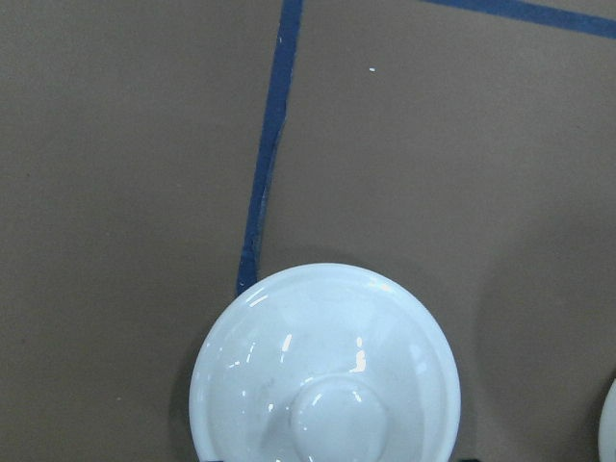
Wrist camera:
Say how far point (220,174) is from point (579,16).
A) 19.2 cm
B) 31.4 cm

A

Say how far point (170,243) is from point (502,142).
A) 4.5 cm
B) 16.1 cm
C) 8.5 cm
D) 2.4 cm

B

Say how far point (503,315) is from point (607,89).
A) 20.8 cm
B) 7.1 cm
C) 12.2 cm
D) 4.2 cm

C

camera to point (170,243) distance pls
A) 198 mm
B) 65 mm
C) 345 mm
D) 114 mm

A

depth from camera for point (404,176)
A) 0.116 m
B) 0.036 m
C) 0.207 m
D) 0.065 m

C

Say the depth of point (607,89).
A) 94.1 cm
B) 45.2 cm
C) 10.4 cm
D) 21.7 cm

D

